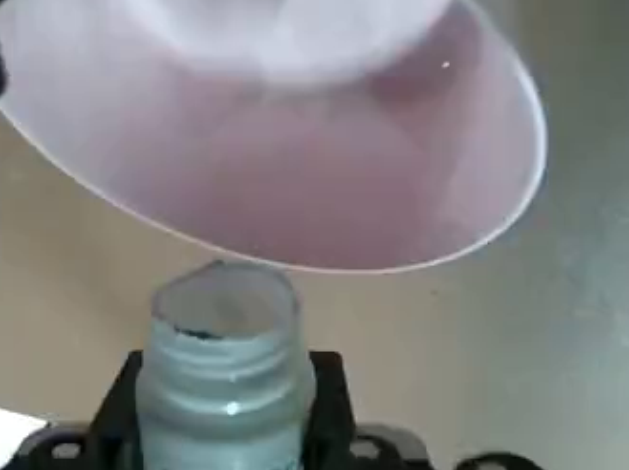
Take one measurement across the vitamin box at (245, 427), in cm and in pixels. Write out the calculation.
Physical size ≈ 2.8 cm
Edge pixels: (138, 427), (306, 427)
Size in pixels = 306 - 138 = 168 px
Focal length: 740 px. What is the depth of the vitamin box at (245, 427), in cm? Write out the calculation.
Distance from the camera = focal length · physical size / size in pixels = 740 · 2.8 / 168 = 12.3 cm
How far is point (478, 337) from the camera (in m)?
0.437
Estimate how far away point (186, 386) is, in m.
0.121
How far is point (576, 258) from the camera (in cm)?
38.9
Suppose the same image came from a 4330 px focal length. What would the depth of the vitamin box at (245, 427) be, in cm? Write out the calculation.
Distance from the camera = focal length · physical size / size in pixels = 4330 · 2.8 / 168 = 72.2 cm
